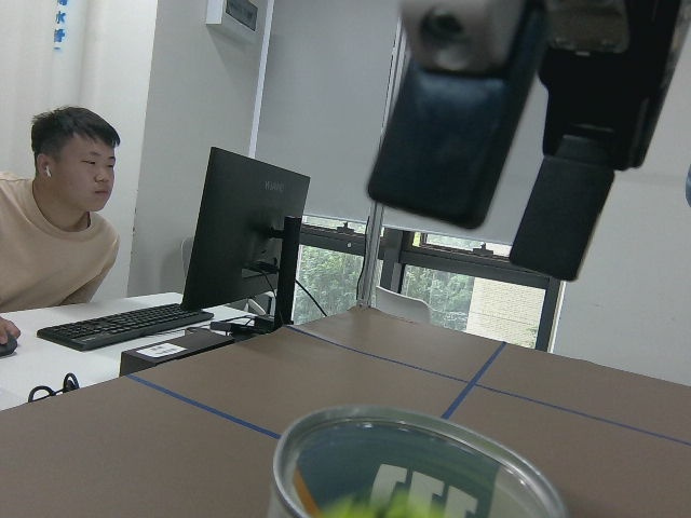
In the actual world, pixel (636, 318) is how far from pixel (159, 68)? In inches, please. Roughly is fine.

93

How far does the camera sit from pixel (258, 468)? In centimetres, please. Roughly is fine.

50

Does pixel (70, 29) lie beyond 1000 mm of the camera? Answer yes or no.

Yes.

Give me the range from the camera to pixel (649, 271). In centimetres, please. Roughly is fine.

220

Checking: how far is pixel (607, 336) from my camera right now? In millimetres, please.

2264

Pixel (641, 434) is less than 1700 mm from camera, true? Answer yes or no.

Yes.

